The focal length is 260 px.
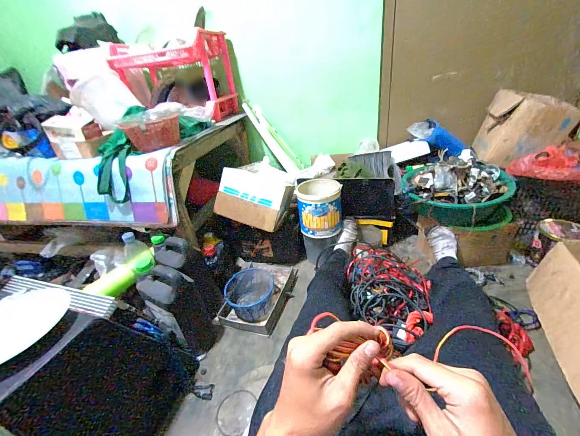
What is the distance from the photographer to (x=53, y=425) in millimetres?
550

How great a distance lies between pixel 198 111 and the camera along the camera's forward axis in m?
1.05

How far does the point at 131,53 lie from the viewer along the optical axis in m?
1.10

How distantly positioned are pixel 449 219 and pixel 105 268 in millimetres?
1291

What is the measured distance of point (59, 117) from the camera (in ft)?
3.12

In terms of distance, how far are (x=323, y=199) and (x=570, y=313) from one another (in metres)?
0.74

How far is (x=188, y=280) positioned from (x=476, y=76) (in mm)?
1505

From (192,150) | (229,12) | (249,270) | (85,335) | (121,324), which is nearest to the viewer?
(85,335)

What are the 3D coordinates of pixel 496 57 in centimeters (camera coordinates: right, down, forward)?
(91.5, -70.9, 117.2)

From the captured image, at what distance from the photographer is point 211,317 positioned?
94.0 cm

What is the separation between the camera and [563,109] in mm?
938

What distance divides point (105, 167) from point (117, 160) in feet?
0.14

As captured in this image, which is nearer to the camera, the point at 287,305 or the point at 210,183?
the point at 287,305

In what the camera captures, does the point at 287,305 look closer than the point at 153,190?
No

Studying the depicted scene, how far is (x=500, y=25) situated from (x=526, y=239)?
89.6 cm

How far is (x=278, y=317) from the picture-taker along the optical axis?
958 millimetres

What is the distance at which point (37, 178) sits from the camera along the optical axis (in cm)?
93.3

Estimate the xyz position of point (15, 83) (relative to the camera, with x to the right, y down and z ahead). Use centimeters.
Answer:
(-139.0, -68.0, 133.9)

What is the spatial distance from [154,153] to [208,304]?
548 millimetres

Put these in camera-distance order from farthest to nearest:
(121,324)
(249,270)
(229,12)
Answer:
(229,12) > (249,270) > (121,324)

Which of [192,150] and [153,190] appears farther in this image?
[192,150]

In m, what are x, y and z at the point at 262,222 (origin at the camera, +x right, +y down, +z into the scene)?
(-0.107, 0.016, 1.039)

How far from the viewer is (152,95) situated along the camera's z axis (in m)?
1.32
